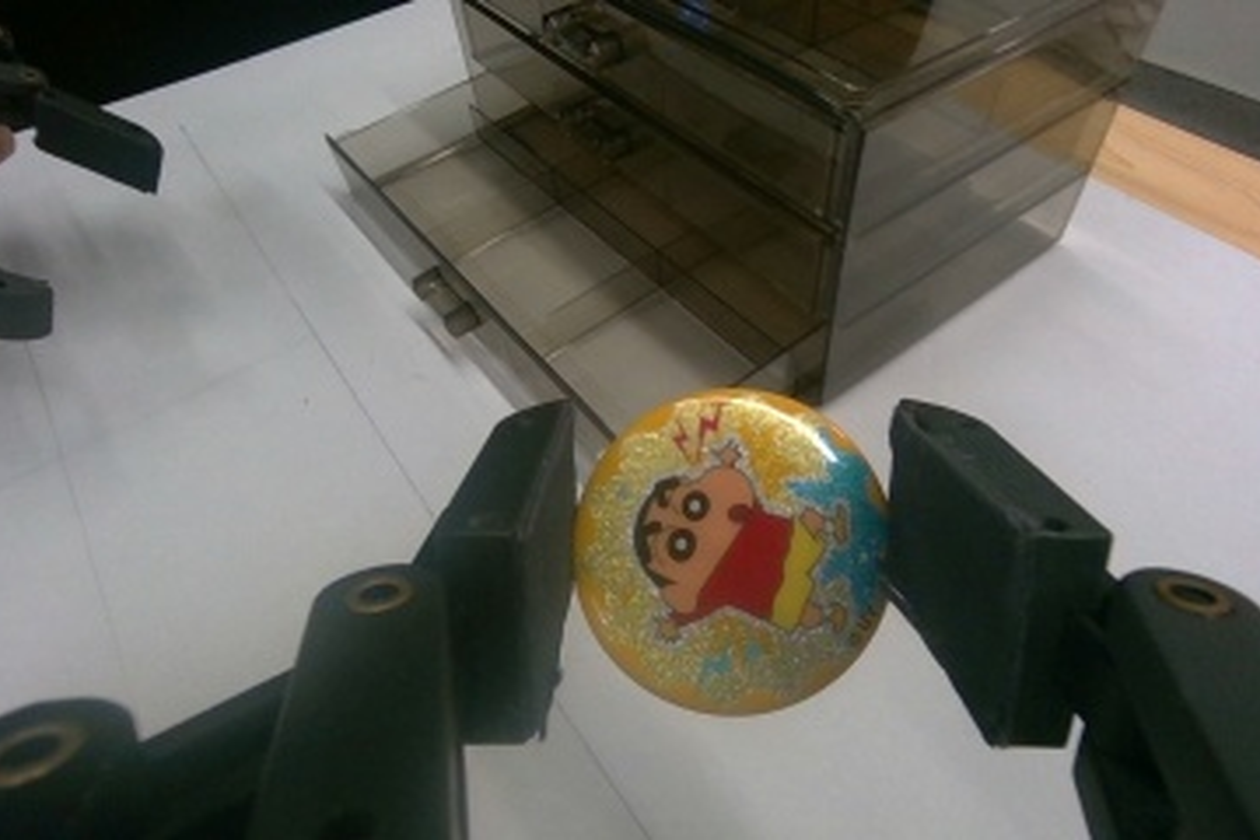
teleop here, will the round badge @ 733,498 fit between the pads at 0.08 meters open? Write 1 for yes and 0 for no.
Answer: 1
